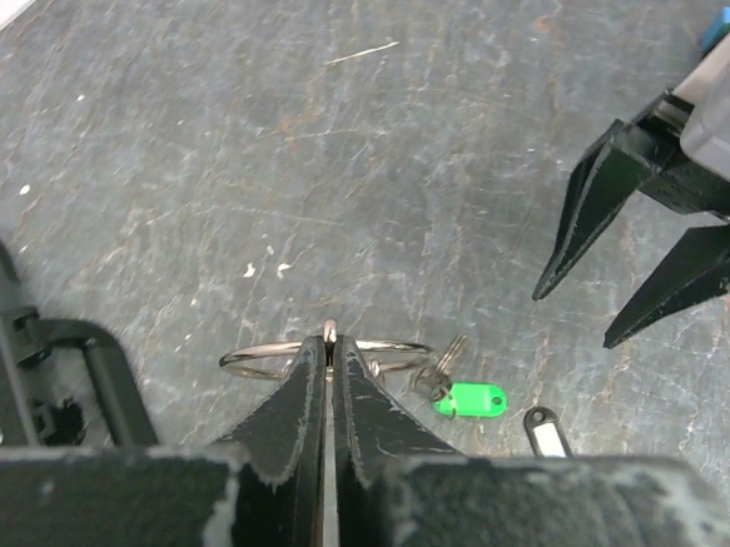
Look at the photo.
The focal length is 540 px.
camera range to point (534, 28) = 0.502 meters
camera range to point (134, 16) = 0.502 meters
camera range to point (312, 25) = 0.500 meters
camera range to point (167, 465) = 0.033 meters
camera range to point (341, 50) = 0.488 meters
